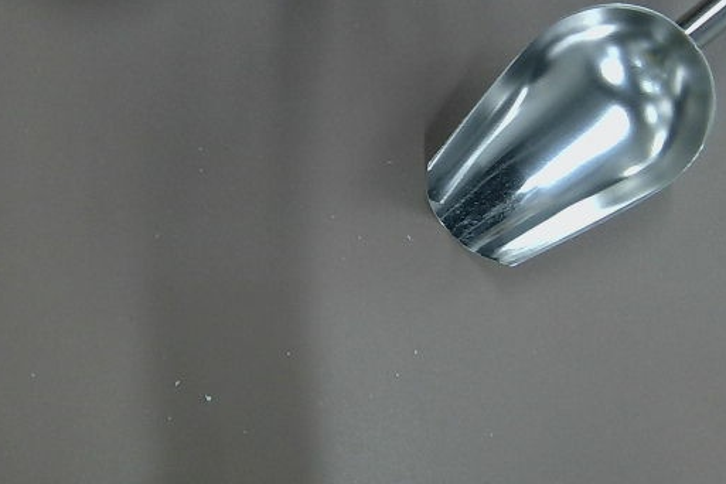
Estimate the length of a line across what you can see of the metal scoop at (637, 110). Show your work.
Actual span: about 9.4 cm
Opposite edges: (585, 10), (673, 179)
Span in pixels = sqrt((673 - 585)^2 + (179 - 10)^2) = 191 px
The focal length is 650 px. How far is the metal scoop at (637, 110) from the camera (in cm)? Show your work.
Depth = focal length * actual span / span in pixels = 650 * 9.4 / 191 = 32.0 cm
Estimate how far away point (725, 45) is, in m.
0.351
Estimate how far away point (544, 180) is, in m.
0.335
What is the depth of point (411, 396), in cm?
35.6
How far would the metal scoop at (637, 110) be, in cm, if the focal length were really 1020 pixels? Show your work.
Depth = focal length * actual span / span in pixels = 1020 * 9.4 / 191 = 50.2 cm
